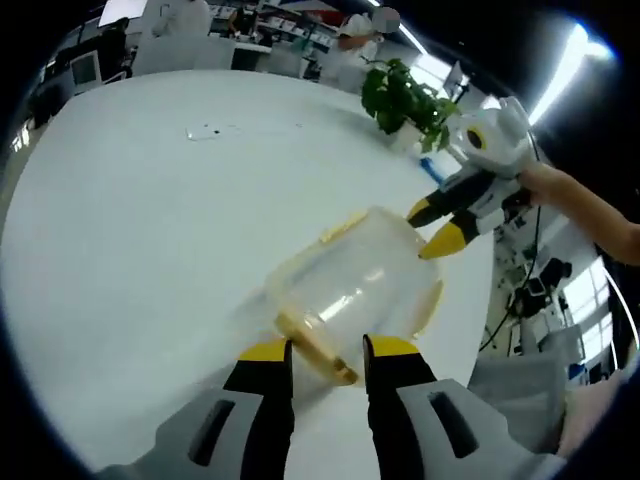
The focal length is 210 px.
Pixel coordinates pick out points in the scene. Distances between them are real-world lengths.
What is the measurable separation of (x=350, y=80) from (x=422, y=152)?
0.829 meters

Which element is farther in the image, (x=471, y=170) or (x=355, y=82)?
(x=355, y=82)

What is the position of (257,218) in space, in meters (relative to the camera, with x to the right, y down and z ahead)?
(-0.081, -0.025, 0.238)

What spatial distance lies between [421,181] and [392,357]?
0.615 metres

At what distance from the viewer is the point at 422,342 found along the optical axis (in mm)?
234

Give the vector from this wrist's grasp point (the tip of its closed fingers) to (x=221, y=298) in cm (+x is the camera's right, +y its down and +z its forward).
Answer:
(-9.1, 0.2, 4.4)

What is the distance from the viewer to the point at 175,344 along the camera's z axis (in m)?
0.124

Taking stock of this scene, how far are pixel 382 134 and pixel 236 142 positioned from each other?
605mm

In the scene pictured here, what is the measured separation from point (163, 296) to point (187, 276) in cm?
3.1

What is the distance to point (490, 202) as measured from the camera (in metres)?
0.163

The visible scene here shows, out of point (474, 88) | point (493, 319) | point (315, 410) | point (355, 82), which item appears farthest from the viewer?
point (474, 88)

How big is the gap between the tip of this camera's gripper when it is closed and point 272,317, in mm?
75

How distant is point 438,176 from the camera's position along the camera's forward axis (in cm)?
68.2

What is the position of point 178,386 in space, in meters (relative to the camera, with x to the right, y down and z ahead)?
(-0.115, 0.114, 0.104)

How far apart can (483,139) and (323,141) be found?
357 mm

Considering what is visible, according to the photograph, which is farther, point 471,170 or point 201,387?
point 471,170

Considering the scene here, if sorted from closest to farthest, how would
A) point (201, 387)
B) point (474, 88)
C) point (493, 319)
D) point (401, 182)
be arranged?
point (201, 387) < point (401, 182) < point (493, 319) < point (474, 88)

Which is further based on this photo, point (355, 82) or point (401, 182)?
point (355, 82)

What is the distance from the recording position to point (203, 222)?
203 mm

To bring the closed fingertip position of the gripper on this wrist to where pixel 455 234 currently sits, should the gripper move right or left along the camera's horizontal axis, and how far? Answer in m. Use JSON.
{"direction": "right", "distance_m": 0.128}

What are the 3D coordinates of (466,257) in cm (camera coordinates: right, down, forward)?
(34.3, 4.3, 43.7)

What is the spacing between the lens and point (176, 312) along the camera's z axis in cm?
14.0

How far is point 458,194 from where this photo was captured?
21.7 cm

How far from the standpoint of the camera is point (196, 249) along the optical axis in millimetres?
182

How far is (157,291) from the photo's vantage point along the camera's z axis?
0.140 m

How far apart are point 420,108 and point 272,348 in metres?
0.700

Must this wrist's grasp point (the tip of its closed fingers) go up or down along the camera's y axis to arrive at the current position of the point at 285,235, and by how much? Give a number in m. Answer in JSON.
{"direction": "up", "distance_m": 0.056}
